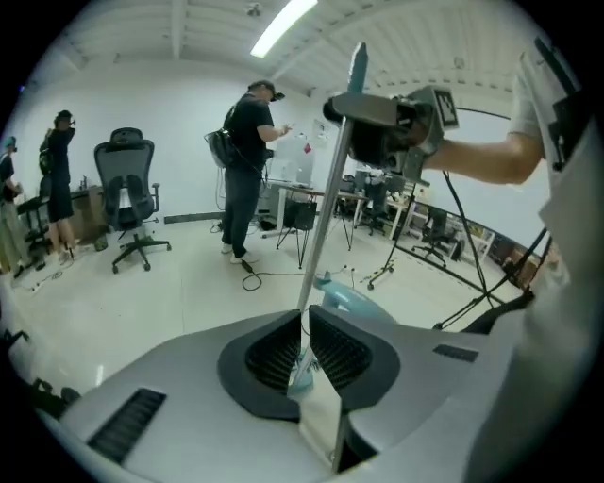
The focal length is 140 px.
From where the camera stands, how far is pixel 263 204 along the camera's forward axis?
2.731 m

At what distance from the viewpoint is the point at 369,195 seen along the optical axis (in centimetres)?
257.8

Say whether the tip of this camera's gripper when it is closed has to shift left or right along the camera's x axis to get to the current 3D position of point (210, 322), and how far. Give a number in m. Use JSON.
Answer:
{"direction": "left", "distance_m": 0.553}

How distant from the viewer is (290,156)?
2.223 metres

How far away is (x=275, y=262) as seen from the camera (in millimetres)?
1385

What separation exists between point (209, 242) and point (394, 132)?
1.849 m

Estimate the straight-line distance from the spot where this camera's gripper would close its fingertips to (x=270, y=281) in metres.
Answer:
1.094

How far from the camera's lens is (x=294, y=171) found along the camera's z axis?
1723 millimetres

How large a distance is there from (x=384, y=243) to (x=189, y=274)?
2.851 metres

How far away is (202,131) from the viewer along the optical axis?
1611 mm

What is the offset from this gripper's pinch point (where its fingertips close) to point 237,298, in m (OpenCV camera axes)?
(-0.468, 0.362, 0.785)

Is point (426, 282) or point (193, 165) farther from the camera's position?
point (193, 165)

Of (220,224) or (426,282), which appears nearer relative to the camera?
(426,282)

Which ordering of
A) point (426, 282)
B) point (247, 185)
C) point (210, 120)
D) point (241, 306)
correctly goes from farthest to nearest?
point (210, 120) → point (426, 282) → point (247, 185) → point (241, 306)

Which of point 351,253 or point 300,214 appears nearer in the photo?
point 351,253

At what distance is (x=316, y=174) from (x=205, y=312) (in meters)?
3.203

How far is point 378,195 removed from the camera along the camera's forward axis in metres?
2.460

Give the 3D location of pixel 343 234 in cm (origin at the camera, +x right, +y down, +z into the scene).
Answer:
(70.7, -8.0, 250.8)

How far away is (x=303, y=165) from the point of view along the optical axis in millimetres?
2388

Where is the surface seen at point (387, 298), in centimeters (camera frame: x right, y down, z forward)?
(74.4, 53.2, 110.8)

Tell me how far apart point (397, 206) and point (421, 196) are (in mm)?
1787

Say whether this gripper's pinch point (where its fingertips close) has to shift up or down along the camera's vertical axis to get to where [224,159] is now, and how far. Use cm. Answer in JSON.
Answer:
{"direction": "up", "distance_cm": 62.1}

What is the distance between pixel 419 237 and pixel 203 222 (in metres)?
4.658

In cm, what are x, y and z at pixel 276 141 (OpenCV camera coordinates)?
(-51.0, -179.5, 231.5)

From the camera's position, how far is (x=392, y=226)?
2.836 m

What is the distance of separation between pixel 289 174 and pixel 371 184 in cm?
164.6

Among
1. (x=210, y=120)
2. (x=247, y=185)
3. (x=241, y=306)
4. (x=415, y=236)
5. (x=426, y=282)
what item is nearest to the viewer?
(x=241, y=306)
